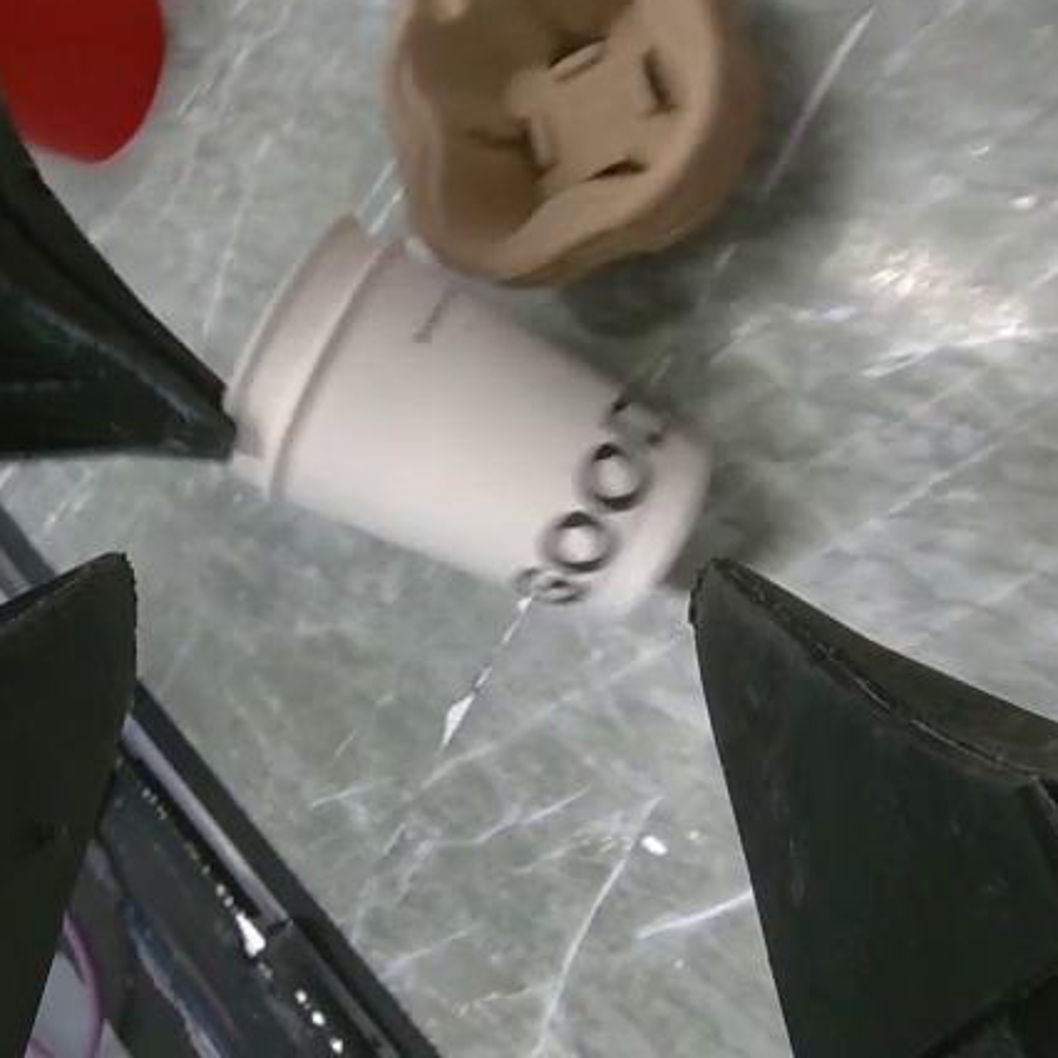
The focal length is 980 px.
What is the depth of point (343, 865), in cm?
40.8
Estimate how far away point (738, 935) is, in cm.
30.9
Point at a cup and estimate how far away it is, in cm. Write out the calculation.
Position in the image: (396, 411)
Opposite edges: (262, 324), (664, 575)
Size in the image = sqrt((664 - 262)^2 + (575 - 324)^2) = 474 px
Actual size: about 12.9 cm
Distance = focal length * actual size / size in the image = 980 * 12.9 / 474 = 26.7 cm
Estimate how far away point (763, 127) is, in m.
0.309
